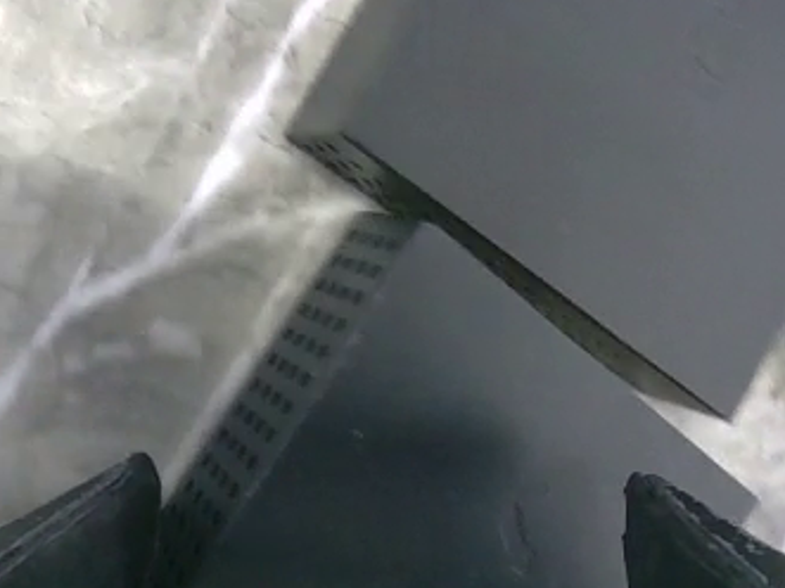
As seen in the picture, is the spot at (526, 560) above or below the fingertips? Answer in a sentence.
The spot at (526, 560) appears below the fingertips in the picture.
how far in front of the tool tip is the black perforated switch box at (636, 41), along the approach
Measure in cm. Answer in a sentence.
The approach-axis offset between the TCP and the black perforated switch box at (636, 41) is 5.9 centimetres.
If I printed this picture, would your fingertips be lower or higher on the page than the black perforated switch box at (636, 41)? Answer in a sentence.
In the picture, the fingertips appear lower than the black perforated switch box at (636, 41).
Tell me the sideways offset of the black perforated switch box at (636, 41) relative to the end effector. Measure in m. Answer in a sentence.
The TCP must translate sideways to align with the black perforated switch box at (636, 41), by 0.040 metres to the right.
